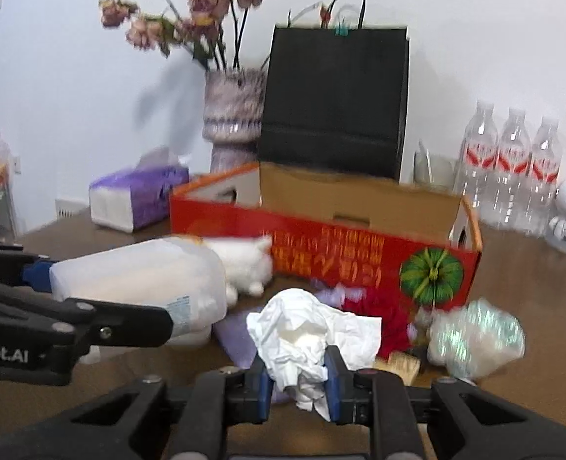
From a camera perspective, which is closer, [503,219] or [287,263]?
[287,263]

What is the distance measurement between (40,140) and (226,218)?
1.297 m

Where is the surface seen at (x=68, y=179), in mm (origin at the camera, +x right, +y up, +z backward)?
(-790, 205, -1174)

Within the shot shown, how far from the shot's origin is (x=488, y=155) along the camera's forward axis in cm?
55.5

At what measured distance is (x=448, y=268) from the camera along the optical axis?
0.974 feet

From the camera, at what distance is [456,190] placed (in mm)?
609

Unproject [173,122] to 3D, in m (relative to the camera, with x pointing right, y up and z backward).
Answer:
(-0.285, 0.285, -0.899)

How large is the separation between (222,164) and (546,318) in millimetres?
627

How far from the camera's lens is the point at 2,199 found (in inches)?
58.60

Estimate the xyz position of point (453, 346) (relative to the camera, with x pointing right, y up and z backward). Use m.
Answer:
(0.115, -0.077, -0.219)

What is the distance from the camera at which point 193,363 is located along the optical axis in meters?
0.245

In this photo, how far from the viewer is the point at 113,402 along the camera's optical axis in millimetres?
72

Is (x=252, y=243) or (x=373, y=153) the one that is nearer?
(x=252, y=243)

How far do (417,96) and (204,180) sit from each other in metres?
0.440

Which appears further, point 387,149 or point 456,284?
point 387,149

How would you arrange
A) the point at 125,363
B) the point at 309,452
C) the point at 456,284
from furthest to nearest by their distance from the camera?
the point at 456,284 > the point at 125,363 > the point at 309,452

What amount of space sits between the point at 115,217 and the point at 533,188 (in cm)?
68.6

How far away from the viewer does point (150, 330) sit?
126 millimetres

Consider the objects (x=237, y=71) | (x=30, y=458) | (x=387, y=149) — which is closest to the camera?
(x=30, y=458)

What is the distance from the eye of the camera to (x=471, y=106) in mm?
591

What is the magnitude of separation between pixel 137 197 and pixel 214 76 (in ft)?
1.063

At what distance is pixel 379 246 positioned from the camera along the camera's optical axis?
0.317 metres

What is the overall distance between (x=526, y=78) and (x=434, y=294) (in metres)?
0.512
